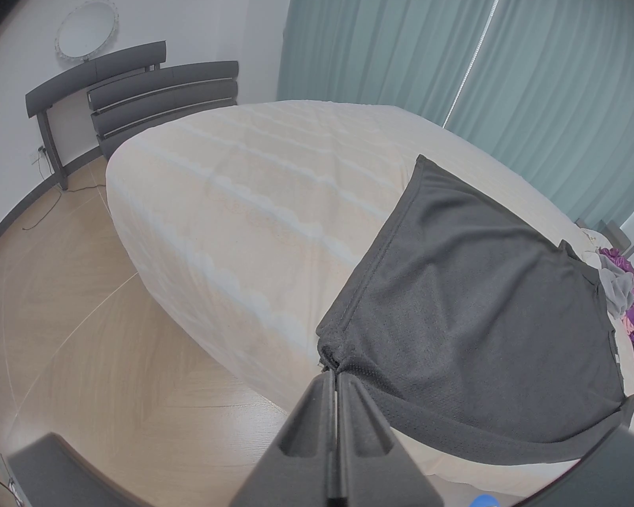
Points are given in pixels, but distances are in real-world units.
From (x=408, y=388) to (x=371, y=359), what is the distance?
0.030 meters

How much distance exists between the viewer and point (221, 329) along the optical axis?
17.6 centimetres

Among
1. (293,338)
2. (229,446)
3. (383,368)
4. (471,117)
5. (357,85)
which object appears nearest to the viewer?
(383,368)

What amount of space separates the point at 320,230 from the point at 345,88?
1963mm

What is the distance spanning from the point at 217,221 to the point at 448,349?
0.681 ft

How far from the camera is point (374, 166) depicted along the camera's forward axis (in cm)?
28.9

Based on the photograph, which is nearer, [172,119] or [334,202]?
[334,202]

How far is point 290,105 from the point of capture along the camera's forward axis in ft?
1.653

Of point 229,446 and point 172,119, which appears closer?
point 229,446

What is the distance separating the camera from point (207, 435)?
342 millimetres

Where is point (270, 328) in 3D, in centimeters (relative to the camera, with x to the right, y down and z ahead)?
(-3.3, 5.0, 13.4)

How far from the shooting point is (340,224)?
18.8cm

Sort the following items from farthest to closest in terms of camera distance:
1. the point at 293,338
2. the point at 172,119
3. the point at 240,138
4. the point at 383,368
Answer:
1. the point at 172,119
2. the point at 240,138
3. the point at 293,338
4. the point at 383,368

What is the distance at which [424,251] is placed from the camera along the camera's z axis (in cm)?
17.2

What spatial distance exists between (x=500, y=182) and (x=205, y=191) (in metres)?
0.770

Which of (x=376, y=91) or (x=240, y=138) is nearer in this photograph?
(x=240, y=138)

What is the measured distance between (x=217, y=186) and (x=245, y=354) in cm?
16.9

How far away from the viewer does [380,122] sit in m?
0.560

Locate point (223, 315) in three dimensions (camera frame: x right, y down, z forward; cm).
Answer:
(-7.8, 4.9, 15.7)

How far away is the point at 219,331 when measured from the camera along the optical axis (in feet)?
0.609

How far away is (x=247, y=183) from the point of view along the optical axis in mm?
209

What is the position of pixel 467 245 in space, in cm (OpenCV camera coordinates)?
(17.0, -1.2, 19.8)

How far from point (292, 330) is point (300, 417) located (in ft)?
0.239
